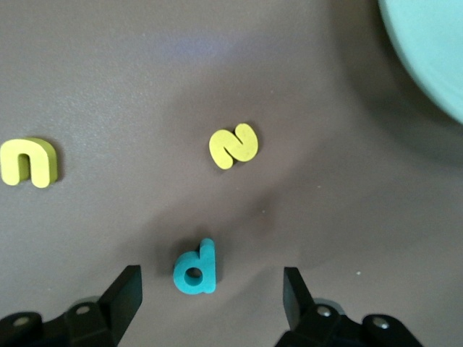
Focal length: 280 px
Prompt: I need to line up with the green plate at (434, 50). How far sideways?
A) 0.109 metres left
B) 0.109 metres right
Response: B

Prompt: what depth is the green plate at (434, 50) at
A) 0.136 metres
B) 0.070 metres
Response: A

